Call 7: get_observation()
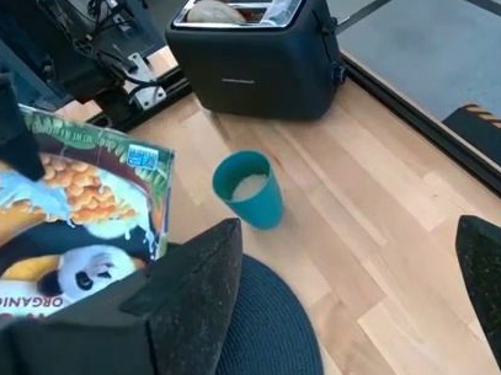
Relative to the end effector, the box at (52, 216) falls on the left.
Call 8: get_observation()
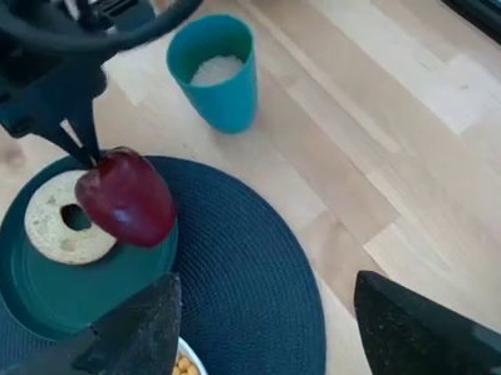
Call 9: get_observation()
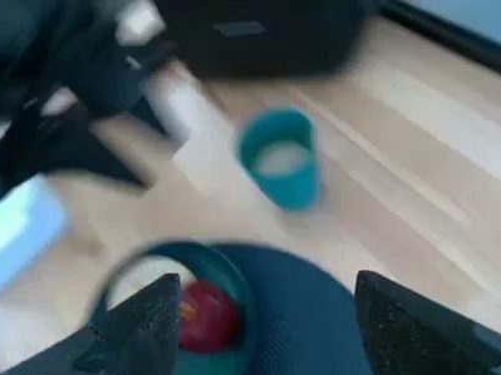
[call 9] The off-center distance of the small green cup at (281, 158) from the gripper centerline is 0.048 meters right.
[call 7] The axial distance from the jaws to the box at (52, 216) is 0.193 meters.
